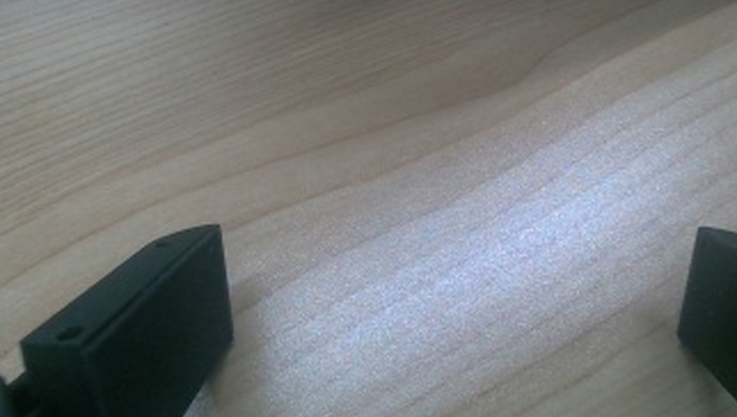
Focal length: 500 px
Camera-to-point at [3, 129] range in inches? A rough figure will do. 7 inches
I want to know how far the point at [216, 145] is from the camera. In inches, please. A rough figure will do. 7 inches
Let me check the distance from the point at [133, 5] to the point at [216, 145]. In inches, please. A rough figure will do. 3 inches
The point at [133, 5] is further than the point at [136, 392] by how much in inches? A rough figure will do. 6 inches
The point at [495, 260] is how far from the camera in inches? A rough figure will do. 6 inches
